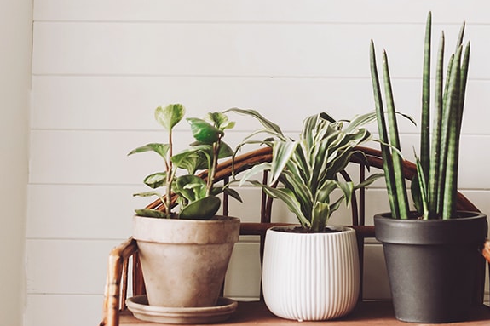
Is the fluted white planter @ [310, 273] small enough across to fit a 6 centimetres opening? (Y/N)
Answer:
N
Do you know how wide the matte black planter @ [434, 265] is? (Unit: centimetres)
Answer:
About 14.7 centimetres, judging by the image.
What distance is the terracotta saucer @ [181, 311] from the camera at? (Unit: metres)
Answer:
Estimated at 1.493 metres.
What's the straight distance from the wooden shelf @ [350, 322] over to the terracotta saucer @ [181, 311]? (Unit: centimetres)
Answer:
24.3 centimetres
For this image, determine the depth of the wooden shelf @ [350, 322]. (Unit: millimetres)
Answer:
I'd estimate 1540 millimetres.
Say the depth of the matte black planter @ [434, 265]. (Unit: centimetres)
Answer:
Maybe 149.9 centimetres.
